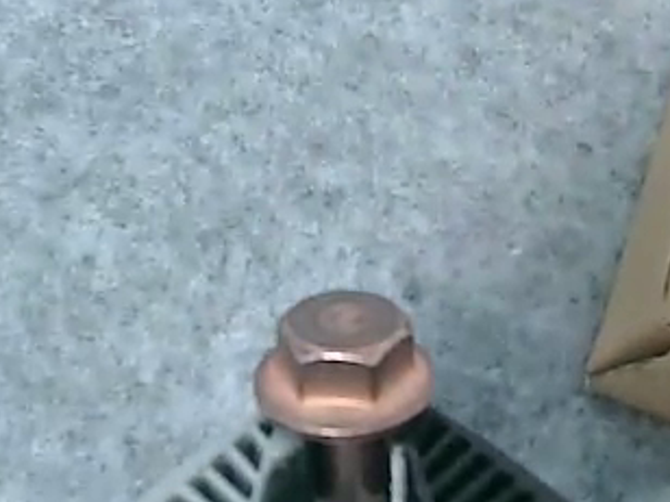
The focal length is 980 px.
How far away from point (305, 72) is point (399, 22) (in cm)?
2.3

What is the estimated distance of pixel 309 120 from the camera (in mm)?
197

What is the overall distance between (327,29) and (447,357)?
0.073 metres

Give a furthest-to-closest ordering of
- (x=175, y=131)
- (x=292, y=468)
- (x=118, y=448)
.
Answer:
(x=175, y=131), (x=118, y=448), (x=292, y=468)

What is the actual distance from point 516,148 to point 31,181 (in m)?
0.093

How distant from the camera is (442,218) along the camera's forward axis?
192 millimetres

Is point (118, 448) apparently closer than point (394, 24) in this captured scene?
Yes

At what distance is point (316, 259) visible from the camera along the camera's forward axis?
0.187m

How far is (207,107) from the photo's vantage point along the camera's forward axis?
0.196 meters

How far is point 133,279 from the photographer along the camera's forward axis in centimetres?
18.3

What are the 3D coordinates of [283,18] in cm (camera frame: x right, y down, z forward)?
(-1.0, -4.7, 20.5)

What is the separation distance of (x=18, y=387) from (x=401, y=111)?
0.292 feet

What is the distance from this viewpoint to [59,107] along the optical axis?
19.4 centimetres

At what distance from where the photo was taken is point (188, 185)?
0.624 feet

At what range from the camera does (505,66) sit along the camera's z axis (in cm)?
20.6

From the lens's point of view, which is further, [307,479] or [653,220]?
[653,220]

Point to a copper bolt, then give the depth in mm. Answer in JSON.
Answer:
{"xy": [344, 381], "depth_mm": 110}

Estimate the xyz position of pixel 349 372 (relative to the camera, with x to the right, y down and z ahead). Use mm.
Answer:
(2, 14, 110)
